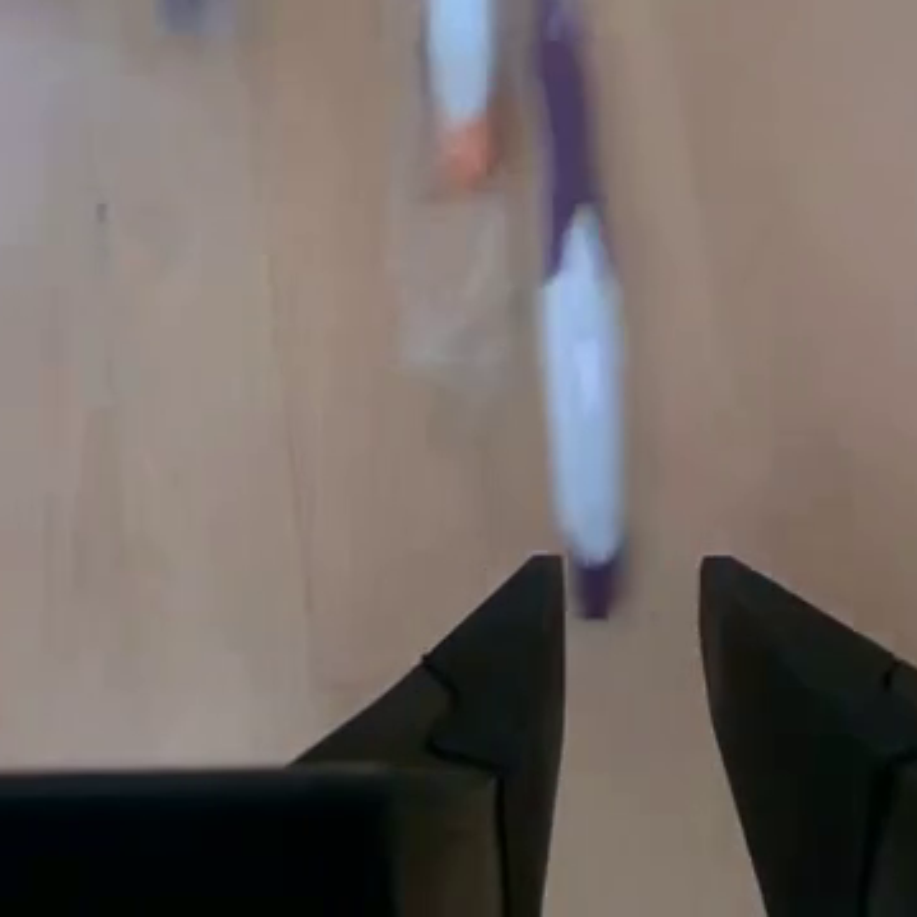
Query: fingertips to the purple-and-white toothbrush @ (582, 411), forward component along the approach axis only? Roughly is fine.
Result: 0.05 metres
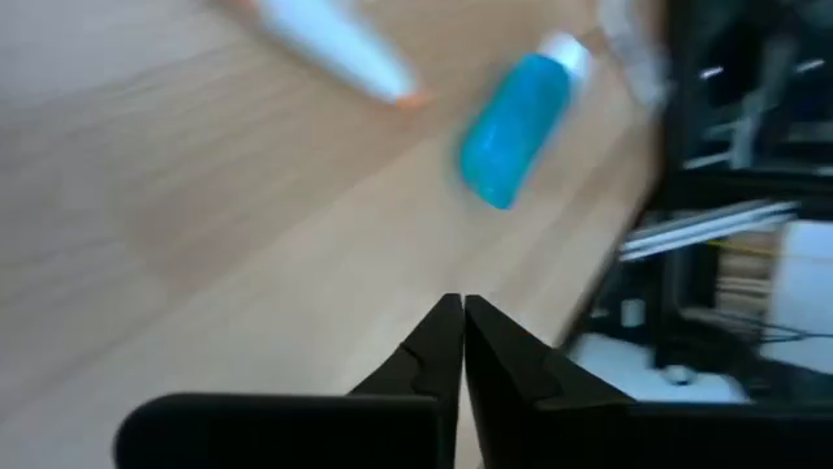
Query: fingertips to the blue bottle @ (518, 110), forward component along the approach axis only? Roughly is fine.
Result: 0.11 metres
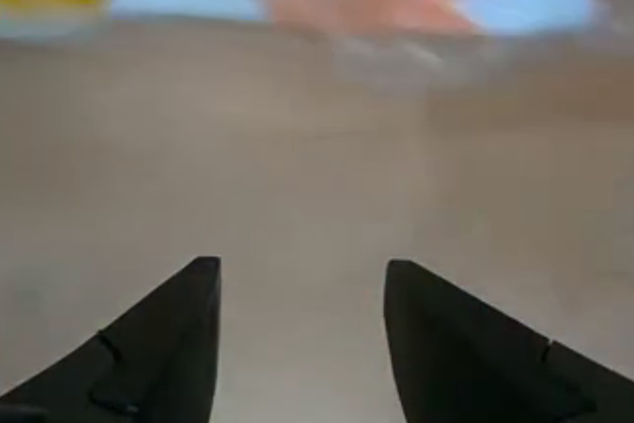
Query: fingertips to the orange-and-white toothbrush @ (237, 2), forward component along the approach axis only? Roughly is fine.
Result: 0.04 metres
